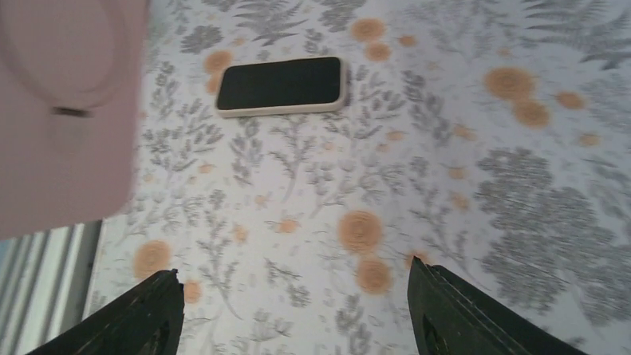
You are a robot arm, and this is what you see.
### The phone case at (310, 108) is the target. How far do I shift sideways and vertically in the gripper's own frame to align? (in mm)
right: 8 mm, down: 31 mm

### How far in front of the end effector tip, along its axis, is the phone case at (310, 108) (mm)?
approx. 295 mm

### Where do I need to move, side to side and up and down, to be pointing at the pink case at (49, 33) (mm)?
left: 89 mm, up: 63 mm

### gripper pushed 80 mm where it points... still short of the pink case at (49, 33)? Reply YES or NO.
NO

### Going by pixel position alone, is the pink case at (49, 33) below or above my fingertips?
above

